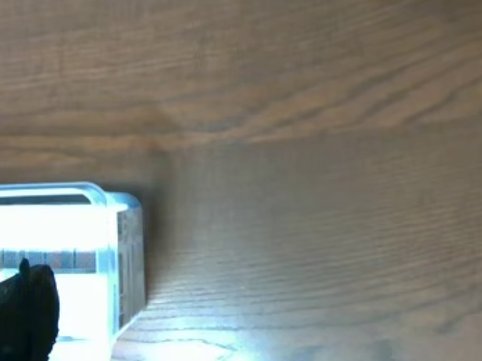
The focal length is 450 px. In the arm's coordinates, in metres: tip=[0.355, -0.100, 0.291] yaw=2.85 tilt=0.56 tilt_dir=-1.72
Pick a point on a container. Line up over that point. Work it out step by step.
Container: at (107, 302)
Where the gripper would land: (309, 225)
Gap right in the image ≈ -0.148 m
Gap up in the image ≈ -0.055 m
Image right, in the arm's axes = (cos(yaw), sin(yaw)) = (cos(2.85), sin(2.85)) = (-0.958, 0.287)
Image up, in the arm's axes = (-sin(yaw), cos(yaw)) = (-0.287, -0.958)
Move = gap right · image right + gap up · image up = -0.148 · (-0.958, 0.287) + (-0.055) · (-0.287, -0.958) = (0.158, 0.010) m
New position = tip + move = (0.355, -0.100) + (0.158, 0.010) = (0.513, -0.090) m
Length of the move = √(0.158² + 0.010²) = 0.158 m
Lined up before moving (within 0.02 m)? 0.158 ≥ 0.02, so no
